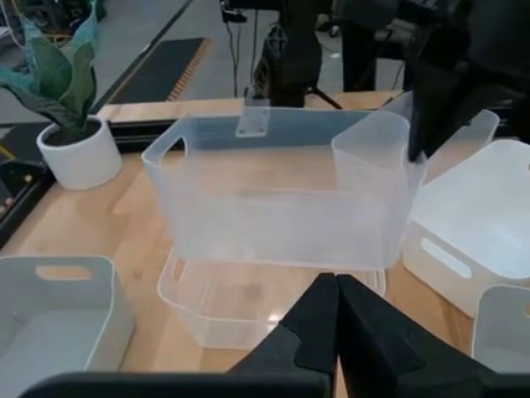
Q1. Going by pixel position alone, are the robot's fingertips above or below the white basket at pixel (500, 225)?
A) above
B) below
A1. B

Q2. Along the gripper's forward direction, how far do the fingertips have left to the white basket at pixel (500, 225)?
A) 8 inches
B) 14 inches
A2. B

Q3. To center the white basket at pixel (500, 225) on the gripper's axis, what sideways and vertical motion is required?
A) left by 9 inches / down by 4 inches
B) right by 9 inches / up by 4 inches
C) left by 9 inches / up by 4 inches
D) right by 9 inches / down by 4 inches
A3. D

